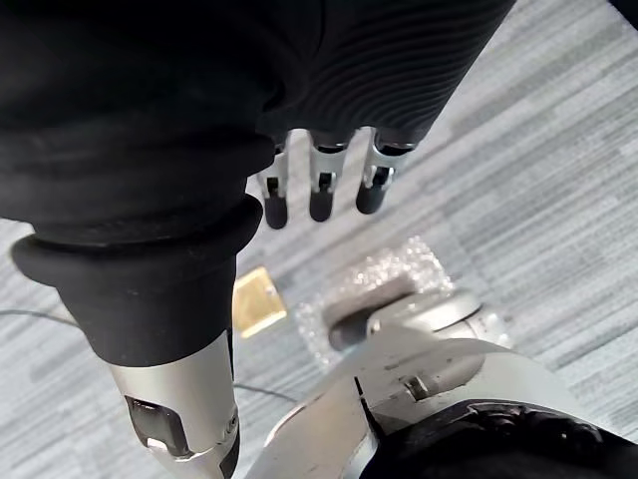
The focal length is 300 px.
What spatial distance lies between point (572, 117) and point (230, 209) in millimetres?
772

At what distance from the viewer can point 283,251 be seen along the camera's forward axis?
0.624m

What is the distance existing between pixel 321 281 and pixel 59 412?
0.683 meters

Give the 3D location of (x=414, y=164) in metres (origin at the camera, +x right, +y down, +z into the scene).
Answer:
(0.206, -0.175, 0.600)

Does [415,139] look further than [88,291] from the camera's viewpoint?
Yes

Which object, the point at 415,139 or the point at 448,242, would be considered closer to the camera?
the point at 415,139

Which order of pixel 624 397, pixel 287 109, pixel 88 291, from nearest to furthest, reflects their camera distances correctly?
pixel 88 291 → pixel 287 109 → pixel 624 397

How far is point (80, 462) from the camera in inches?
27.22

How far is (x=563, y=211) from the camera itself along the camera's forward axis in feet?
1.866

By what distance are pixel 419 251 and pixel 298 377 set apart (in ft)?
1.153

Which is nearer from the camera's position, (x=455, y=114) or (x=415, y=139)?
(x=415, y=139)

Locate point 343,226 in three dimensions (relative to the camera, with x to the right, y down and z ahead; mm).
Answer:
(67, -53, 606)

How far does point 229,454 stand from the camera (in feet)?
0.560

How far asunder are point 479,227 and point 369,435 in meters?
0.562

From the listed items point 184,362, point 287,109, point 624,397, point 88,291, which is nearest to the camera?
point 88,291

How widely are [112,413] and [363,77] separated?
851 millimetres

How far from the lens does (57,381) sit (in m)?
0.693

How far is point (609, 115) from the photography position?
1.841 ft

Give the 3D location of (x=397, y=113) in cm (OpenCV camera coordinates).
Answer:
(2.6, -4.2, 9.2)

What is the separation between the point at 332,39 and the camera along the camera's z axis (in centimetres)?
5.7

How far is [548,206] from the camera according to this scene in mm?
573

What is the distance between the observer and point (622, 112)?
557mm

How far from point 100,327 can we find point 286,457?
0.113 meters
